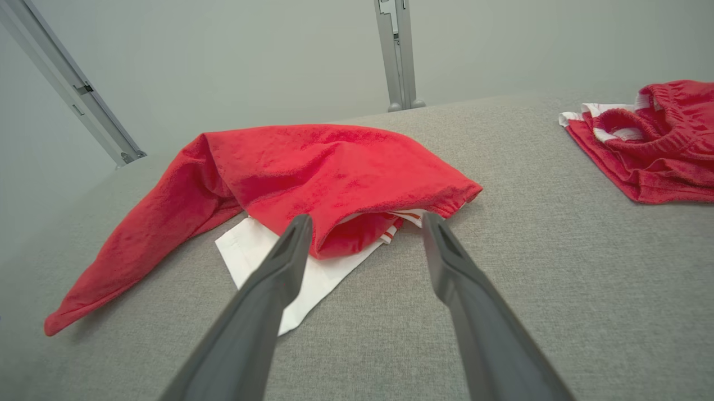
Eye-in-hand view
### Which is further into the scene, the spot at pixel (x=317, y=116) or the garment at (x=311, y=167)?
spot at pixel (x=317, y=116)

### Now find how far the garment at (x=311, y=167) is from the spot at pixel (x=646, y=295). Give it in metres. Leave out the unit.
0.267

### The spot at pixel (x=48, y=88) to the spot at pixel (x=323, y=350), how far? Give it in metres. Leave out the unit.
1.103

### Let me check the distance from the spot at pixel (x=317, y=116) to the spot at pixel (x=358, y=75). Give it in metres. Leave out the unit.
0.182

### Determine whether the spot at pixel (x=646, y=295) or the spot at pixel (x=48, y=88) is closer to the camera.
spot at pixel (x=646, y=295)

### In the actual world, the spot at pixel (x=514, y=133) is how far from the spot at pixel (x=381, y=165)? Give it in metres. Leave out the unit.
0.191

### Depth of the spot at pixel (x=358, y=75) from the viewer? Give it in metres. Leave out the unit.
0.779

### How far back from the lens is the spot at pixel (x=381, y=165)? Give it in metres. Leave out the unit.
0.246

